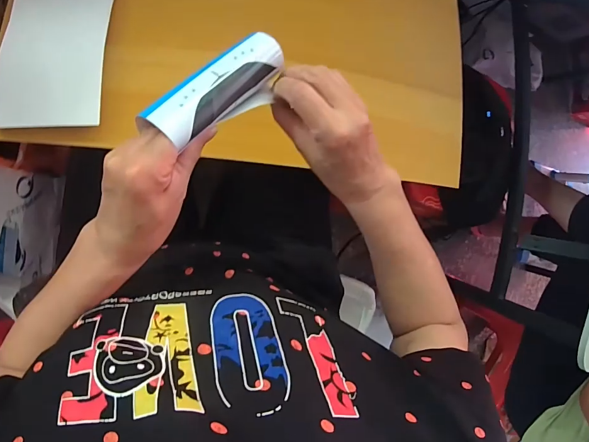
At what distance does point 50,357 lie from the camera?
0.225 m

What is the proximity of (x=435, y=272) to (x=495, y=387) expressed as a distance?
2.286 ft

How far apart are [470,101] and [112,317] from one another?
61.6cm

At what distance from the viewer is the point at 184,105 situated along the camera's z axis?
0.248 meters

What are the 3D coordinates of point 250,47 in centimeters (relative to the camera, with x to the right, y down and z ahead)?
(-3.1, -13.2, 27.5)

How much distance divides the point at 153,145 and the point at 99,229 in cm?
8.6

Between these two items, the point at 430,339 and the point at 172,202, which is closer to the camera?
the point at 172,202

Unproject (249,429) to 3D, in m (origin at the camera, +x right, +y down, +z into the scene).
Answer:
(-0.020, 0.113, 0.188)

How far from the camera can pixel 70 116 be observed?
330mm

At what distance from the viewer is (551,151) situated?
1310 mm

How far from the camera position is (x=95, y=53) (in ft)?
1.082

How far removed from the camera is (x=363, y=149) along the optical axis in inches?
11.62

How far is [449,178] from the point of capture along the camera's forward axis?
0.484 m

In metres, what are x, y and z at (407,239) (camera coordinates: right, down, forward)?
(0.107, 0.018, 0.355)

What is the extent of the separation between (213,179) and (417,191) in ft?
1.078

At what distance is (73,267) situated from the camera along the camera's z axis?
0.914ft

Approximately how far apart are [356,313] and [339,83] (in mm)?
491

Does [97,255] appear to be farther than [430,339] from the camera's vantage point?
No

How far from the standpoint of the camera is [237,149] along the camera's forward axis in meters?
0.416

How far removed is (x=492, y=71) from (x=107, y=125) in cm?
110.8
